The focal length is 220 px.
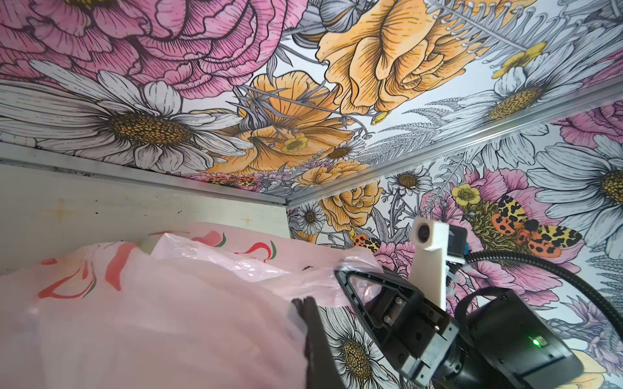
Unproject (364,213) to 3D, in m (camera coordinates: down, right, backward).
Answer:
(0.083, 0.206, -0.743)

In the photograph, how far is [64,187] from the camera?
332mm

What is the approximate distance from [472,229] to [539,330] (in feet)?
1.506

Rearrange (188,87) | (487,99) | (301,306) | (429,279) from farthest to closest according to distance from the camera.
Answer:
(487,99), (188,87), (429,279), (301,306)

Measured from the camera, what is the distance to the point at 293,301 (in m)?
0.085

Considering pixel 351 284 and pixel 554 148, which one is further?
pixel 554 148

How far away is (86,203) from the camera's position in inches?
13.65

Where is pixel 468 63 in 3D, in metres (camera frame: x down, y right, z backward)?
(-0.187, 0.267, -0.353)

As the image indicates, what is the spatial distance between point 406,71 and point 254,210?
0.515 metres

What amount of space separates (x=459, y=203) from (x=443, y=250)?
482 millimetres

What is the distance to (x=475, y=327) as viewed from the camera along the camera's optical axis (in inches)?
9.09

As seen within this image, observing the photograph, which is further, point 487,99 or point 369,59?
point 487,99

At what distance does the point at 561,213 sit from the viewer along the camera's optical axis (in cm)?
50.8

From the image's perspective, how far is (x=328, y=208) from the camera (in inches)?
32.02

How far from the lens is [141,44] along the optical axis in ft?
0.727

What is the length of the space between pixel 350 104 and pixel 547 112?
0.526m

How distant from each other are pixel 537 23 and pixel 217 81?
1.473ft

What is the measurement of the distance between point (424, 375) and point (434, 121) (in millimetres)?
483

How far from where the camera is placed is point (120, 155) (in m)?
0.389

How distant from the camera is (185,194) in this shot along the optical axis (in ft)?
1.620

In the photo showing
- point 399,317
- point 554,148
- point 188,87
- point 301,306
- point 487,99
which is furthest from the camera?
point 554,148

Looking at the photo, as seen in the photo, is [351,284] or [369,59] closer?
[351,284]

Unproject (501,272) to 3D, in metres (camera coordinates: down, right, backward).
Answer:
(0.199, 0.496, -0.548)
